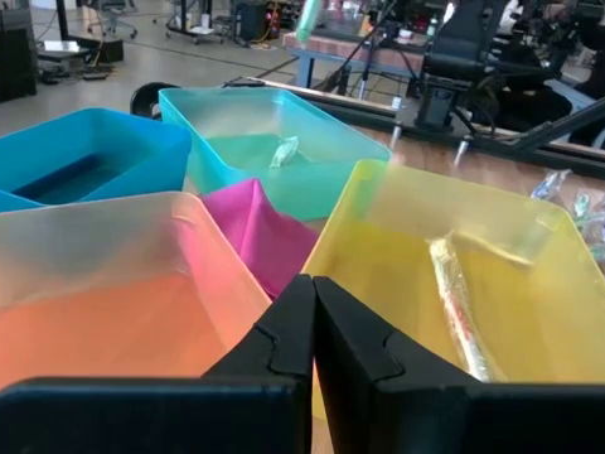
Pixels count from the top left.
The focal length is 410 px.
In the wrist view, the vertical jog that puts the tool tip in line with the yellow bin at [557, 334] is 13.8 cm down.
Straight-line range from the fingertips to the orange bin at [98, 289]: 27.0 cm.
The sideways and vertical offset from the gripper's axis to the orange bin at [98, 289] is 15.3 cm left and 10.2 cm down.
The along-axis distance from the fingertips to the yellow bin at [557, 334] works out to 18.6 cm.
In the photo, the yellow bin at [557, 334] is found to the right of the gripper.
